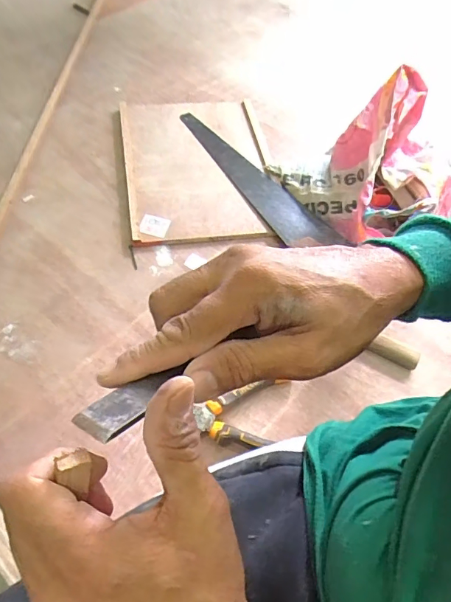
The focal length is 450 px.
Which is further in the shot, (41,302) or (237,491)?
(41,302)

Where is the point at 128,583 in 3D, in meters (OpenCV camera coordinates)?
(-0.041, 0.120, 0.191)

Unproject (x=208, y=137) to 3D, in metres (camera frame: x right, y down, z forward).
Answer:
(-0.035, -0.328, 0.902)

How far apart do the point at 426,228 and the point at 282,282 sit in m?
0.138

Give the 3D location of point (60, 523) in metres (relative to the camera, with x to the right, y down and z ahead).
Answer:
(-0.069, 0.094, 0.189)

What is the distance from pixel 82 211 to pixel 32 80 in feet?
1.434

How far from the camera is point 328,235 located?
2.531ft

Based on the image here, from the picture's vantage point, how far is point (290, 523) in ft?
1.278

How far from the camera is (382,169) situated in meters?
0.765

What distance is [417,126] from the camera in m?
0.776

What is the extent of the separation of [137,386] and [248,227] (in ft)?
1.918

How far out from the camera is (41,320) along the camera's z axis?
26.09 inches

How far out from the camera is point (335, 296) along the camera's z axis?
0.240 meters

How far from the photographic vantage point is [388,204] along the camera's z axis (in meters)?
0.802

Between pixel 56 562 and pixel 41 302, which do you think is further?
pixel 41 302

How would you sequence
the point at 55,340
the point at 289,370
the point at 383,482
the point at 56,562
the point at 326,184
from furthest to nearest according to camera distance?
the point at 326,184, the point at 55,340, the point at 383,482, the point at 289,370, the point at 56,562

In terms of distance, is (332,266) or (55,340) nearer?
(332,266)

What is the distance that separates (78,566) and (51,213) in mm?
687

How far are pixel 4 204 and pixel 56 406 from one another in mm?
349

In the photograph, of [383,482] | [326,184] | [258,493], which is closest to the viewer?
[383,482]

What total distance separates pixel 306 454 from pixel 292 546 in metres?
0.079

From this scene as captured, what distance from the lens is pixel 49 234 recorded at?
749 millimetres

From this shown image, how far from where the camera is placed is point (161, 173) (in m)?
0.822
